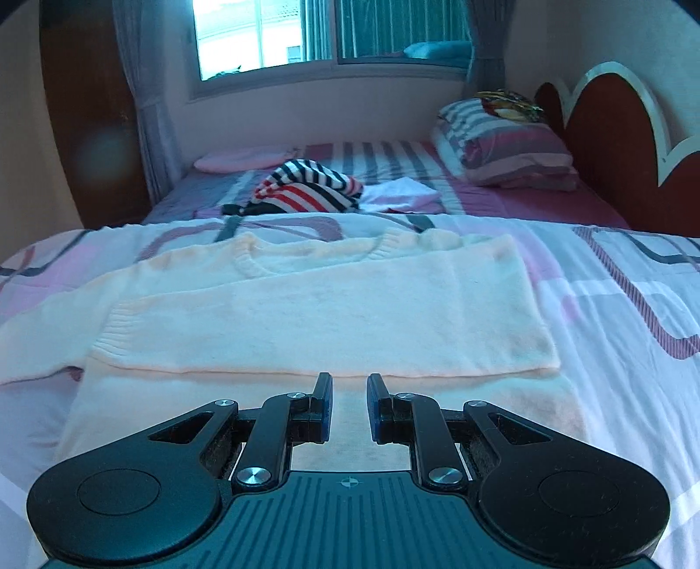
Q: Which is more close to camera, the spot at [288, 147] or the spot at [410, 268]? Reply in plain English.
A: The spot at [410, 268] is nearer the lens.
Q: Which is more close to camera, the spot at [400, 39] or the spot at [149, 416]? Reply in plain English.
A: The spot at [149, 416] is nearer the lens.
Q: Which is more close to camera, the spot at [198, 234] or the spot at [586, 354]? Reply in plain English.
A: The spot at [586, 354] is nearer the lens.
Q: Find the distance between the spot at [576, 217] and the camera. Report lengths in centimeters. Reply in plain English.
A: Around 93.1 centimeters.
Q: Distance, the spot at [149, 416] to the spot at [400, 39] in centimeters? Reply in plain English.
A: I get 211.4 centimeters.
